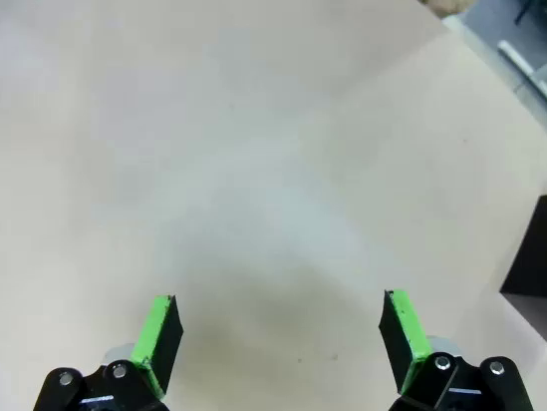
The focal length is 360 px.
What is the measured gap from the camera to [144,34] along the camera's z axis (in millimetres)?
250

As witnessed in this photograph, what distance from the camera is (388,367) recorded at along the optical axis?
254mm

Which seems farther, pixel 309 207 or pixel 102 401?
pixel 309 207

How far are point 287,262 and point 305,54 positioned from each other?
16.0cm

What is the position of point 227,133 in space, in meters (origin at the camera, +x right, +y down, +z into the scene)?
(-0.032, -0.051, 0.253)

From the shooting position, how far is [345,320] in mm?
253

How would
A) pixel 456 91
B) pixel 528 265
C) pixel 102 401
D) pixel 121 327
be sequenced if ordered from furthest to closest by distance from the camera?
pixel 456 91
pixel 528 265
pixel 121 327
pixel 102 401

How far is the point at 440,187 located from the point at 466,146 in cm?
5.0

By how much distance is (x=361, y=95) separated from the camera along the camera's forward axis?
0.273 metres

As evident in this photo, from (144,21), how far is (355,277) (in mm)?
257

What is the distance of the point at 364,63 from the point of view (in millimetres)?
276

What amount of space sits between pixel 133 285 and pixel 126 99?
134 mm

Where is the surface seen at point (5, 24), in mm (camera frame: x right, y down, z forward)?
(-240, -164, 232)

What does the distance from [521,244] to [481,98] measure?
14.3 centimetres

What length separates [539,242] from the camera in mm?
263

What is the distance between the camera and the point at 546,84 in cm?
135.2

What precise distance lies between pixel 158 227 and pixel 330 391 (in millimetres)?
174

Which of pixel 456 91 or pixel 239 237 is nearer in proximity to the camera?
pixel 239 237

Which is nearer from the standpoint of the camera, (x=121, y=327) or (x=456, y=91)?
(x=121, y=327)

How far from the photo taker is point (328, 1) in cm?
27.8

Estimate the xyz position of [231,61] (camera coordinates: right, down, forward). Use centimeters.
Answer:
(-3.1, -10.9, 25.9)

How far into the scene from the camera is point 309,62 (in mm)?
268

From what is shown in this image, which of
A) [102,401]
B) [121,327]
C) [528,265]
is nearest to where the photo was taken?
[102,401]
